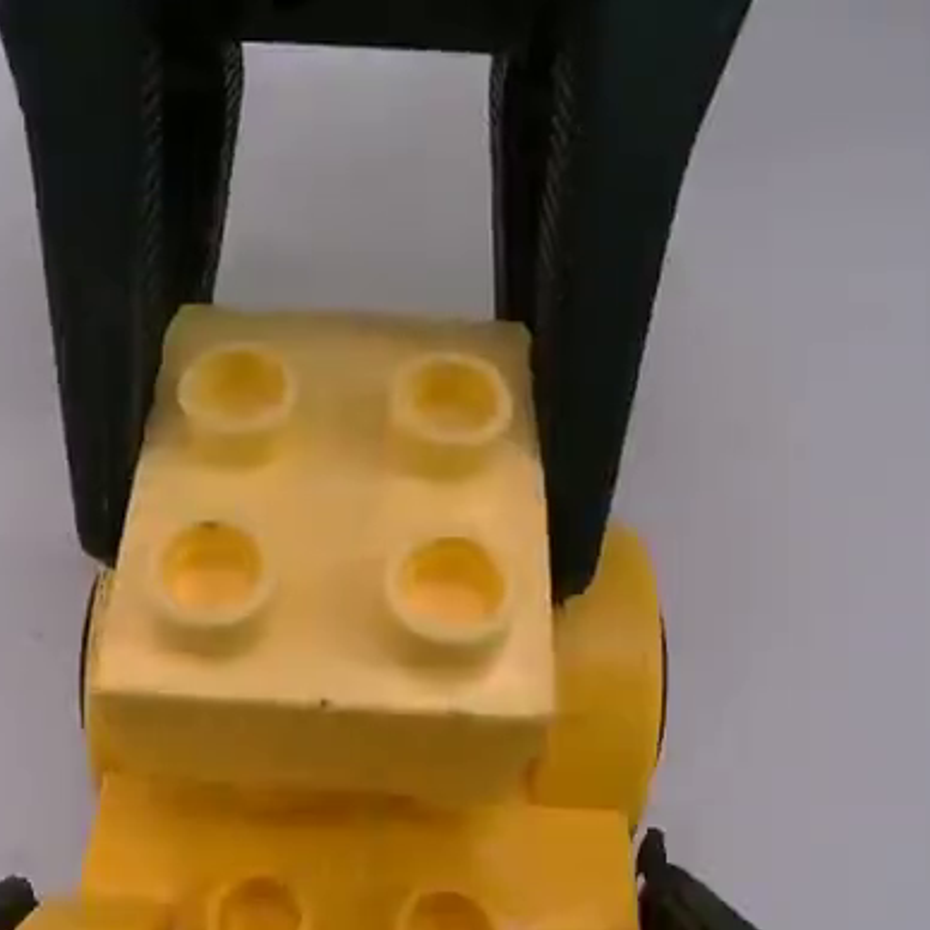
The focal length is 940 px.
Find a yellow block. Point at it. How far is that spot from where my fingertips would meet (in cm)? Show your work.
Where the fingertips would meet: pixel (336, 924), depth ≈ 9.5 cm
Yellow block: pixel (329, 605), depth ≈ 7.1 cm
Ahead = object depth − fingertip depth = 7.1 − 9.5 = -2.4 cm
Right of the fingertips ≈ -0.1 cm
Down from the fingertips ≈ -3.3 cm
Distance = √(ahead² + right² + down²) = √((-2.4)² + (-0.1)² + (-3.3)²) = 4.1 cm
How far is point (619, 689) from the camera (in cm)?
8.8
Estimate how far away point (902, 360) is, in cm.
16.4
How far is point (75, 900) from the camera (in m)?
0.09
